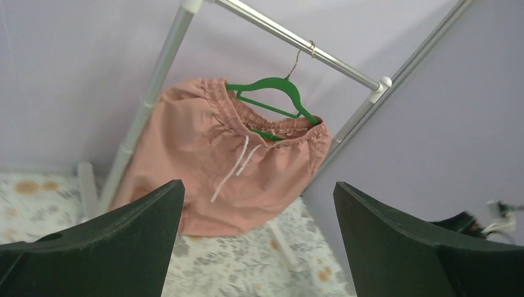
In order to align with the white drawstring at [232, 171], should the arm translate left or right?

left

how far till the fingertips are even with the white drawstring at [232, 171]
[centimeters] Digits only.

26.0

